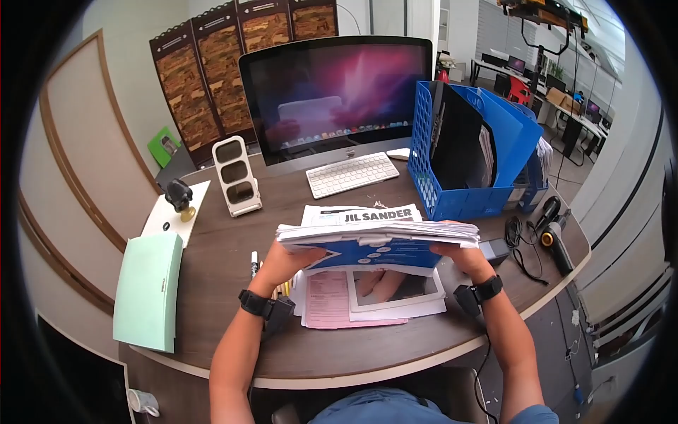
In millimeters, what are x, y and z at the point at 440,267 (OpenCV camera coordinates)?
(214, 127, 456)

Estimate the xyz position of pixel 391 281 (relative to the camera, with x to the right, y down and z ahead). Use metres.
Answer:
(0.092, 0.147, 0.437)

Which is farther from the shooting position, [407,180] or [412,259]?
[407,180]

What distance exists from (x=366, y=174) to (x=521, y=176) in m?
0.530

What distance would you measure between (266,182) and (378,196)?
376 mm

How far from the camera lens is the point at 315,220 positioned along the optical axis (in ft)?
1.809

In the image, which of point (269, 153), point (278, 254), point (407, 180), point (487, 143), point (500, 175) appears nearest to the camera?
point (278, 254)

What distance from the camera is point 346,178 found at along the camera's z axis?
664 mm

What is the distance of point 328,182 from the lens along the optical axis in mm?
653

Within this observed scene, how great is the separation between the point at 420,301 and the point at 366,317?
4.65 inches

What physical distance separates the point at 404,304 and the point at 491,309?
0.180 meters

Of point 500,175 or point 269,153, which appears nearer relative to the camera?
point 500,175

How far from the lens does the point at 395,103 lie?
0.553 meters

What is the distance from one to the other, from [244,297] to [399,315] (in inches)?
11.50

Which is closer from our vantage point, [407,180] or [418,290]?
[418,290]

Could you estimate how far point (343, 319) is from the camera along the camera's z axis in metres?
0.385

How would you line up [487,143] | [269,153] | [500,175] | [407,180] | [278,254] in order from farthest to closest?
[269,153]
[407,180]
[500,175]
[487,143]
[278,254]

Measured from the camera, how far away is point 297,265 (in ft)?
1.092

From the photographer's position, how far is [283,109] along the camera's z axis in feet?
2.518

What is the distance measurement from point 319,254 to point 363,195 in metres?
0.329

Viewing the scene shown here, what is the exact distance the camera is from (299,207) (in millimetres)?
599

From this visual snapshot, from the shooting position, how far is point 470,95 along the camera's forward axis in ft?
1.592

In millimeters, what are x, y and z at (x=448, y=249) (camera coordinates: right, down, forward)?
(164, 61, 324)
